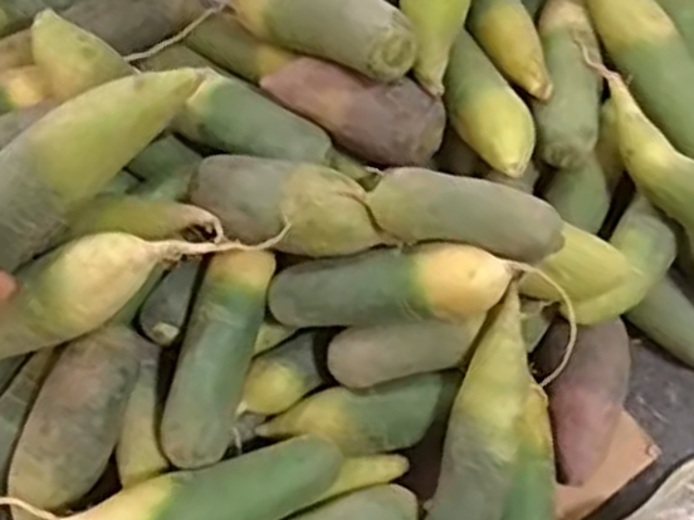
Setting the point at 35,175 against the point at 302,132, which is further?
the point at 302,132

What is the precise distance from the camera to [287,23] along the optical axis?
0.693m

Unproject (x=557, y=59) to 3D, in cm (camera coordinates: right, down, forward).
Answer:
(16.3, -15.5, 68.2)

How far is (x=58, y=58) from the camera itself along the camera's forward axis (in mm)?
670

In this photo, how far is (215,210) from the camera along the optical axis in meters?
0.628

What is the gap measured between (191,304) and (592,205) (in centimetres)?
31.7

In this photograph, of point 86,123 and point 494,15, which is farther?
point 494,15

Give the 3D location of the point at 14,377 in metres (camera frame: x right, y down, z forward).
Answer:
(-0.256, 0.090, 0.695)

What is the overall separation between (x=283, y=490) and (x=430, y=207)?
223mm

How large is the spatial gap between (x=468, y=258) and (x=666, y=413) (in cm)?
24.8

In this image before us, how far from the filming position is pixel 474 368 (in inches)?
24.34

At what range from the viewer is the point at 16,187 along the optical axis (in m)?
0.578

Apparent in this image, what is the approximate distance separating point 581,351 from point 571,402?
0.040 m

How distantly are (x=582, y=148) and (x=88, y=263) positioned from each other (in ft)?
1.179

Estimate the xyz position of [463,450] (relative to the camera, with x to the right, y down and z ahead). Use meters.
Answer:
(0.080, 0.131, 0.613)

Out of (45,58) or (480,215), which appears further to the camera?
(45,58)

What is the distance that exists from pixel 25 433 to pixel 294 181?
0.265m

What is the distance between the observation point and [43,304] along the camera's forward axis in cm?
60.7

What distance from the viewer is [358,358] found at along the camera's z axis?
65.5 cm

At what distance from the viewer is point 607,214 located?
0.696 meters

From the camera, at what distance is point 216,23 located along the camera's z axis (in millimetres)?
758
